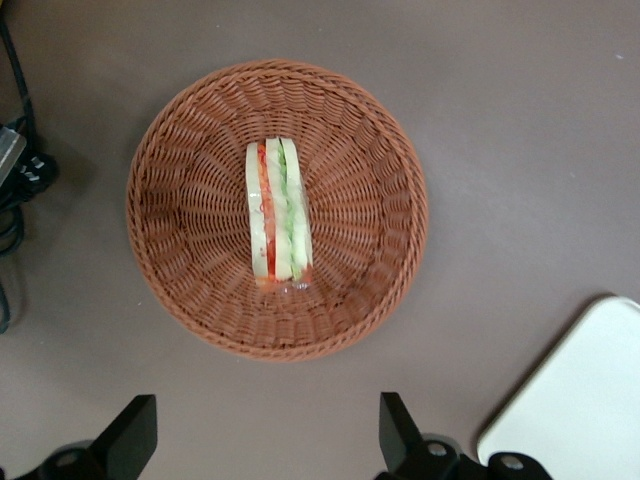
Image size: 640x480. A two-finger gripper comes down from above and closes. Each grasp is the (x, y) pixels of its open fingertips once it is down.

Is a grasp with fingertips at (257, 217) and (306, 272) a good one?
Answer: No

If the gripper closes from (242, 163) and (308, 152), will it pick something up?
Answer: No

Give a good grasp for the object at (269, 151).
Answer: [[244, 233], [316, 222]]

